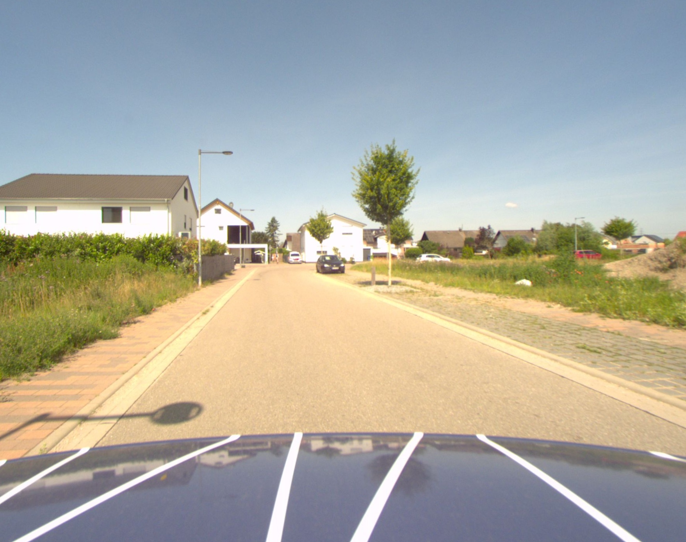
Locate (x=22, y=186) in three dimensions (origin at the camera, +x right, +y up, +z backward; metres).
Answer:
(-26.64, 6.97, -26.07)

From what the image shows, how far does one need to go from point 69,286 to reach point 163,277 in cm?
377

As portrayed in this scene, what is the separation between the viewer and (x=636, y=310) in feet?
25.4

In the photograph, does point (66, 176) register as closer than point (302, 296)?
No

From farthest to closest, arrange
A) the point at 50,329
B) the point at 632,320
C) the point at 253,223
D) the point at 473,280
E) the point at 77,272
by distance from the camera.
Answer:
the point at 253,223
the point at 473,280
the point at 77,272
the point at 632,320
the point at 50,329

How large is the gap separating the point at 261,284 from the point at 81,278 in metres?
9.02

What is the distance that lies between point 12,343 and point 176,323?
348 centimetres

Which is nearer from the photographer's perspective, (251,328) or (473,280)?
(251,328)

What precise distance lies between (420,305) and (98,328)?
26.9 feet

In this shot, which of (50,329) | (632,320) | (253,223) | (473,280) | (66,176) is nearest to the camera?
(50,329)

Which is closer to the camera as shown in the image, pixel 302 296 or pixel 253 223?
pixel 302 296

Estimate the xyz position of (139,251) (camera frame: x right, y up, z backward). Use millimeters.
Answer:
(-9235, 860, -15012)

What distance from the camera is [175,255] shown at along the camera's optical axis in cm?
1582

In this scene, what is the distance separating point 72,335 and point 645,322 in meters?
10.3

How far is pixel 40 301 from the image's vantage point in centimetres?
781

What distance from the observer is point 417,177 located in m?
13.9

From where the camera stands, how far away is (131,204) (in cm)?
2599

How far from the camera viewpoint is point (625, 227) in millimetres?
49550

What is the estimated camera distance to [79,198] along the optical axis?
80.5 feet

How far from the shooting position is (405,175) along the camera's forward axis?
13880 millimetres

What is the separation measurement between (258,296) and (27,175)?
3123 cm

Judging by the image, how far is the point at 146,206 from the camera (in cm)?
2628

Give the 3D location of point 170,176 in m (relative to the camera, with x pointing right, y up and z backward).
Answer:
(-16.85, 9.20, -32.33)
